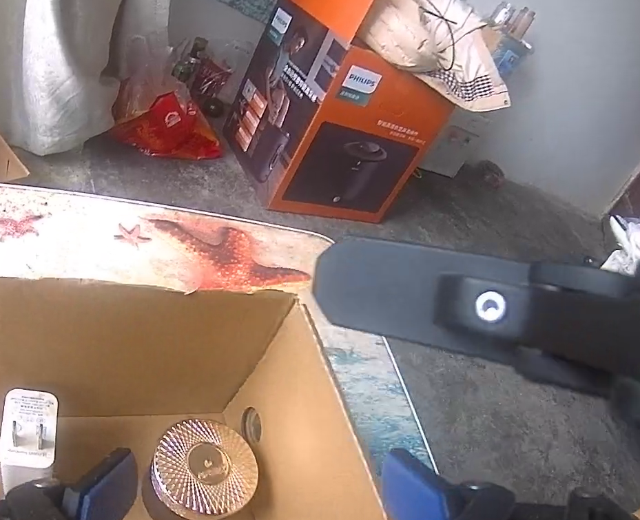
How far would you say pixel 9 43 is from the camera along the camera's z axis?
95.7cm

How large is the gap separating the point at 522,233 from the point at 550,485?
1.45 m

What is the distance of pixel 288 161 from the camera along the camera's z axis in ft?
4.61

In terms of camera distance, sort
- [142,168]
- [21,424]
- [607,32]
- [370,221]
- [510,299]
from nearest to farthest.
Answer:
[510,299] < [21,424] < [142,168] < [370,221] < [607,32]

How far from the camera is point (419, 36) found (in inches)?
47.75

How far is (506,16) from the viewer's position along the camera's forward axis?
1.99 metres

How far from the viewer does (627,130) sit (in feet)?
9.63

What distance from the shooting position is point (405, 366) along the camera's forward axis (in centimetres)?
126.3

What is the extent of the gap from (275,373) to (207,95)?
5.745ft

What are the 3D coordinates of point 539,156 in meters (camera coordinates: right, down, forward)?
(1.307, -0.646, 2.842)

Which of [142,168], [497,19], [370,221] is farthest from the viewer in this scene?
[497,19]

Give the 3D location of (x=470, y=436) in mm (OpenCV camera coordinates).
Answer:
(379, 420, 1179)

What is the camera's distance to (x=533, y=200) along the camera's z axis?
2.91m

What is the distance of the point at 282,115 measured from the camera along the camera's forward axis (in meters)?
1.43

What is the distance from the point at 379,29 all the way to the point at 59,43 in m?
0.75

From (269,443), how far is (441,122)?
4.491 ft

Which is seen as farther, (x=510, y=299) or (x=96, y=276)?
(x=96, y=276)

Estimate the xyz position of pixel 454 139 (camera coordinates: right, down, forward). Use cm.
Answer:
(62.7, -56.9, 230.1)

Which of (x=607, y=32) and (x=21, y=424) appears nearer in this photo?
(x=21, y=424)

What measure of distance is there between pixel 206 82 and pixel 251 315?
1747 millimetres

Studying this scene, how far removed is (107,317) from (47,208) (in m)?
0.23

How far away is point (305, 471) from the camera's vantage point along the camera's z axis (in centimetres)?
24.9

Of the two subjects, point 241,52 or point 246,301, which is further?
point 241,52
